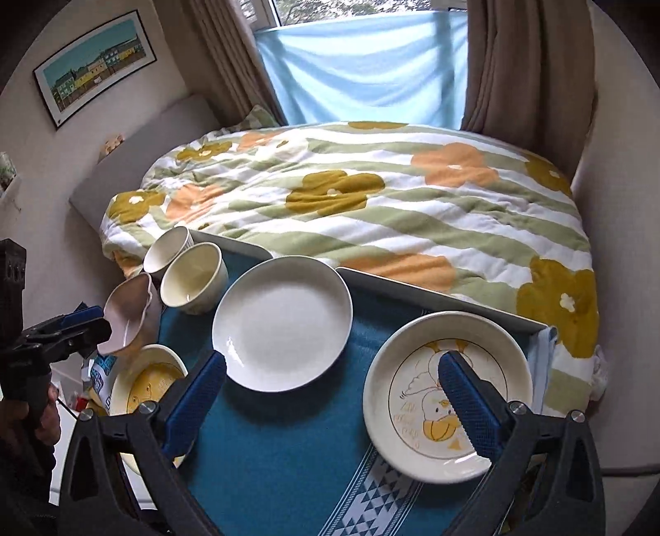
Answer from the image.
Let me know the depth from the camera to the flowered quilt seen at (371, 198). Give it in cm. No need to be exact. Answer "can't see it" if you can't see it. 68
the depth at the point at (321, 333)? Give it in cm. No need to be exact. 29
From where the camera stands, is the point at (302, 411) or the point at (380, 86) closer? point at (302, 411)
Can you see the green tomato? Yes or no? no
